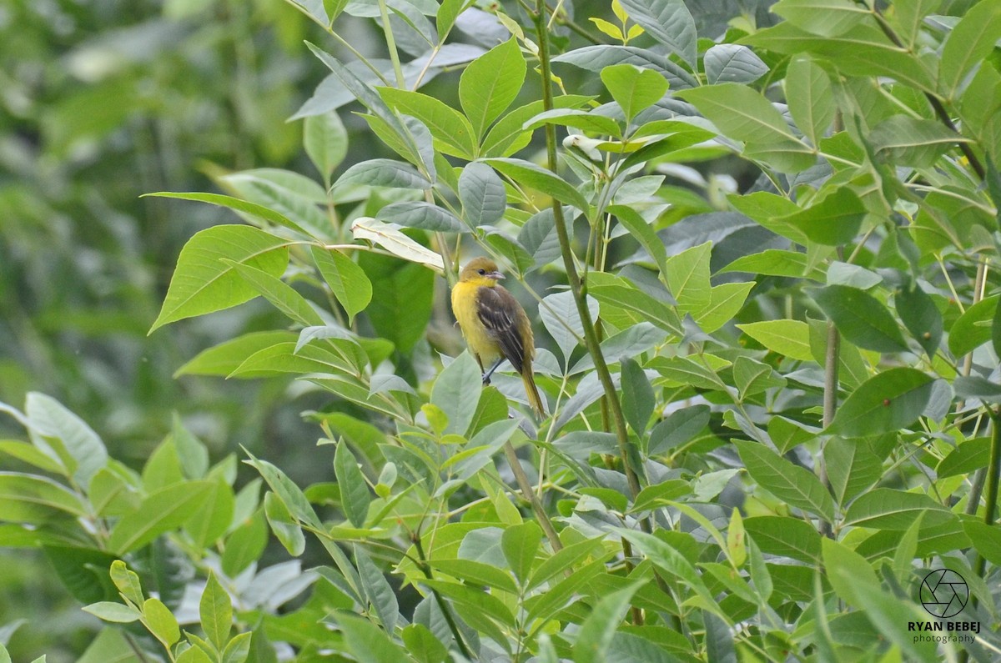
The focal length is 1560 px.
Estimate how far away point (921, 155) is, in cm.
74.0
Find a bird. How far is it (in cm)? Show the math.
Position in the image: (495, 325)
Edges: (465, 265), (540, 419)
Apparent size = sqrt((540 - 465)^2 + (419 - 265)^2) = 171 px
Real size: about 16.5 cm
Depth = focal length * real size / apparent size = 1560 * 16.5 / 171 = 150.5 cm
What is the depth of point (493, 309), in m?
1.498
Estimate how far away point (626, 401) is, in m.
0.800
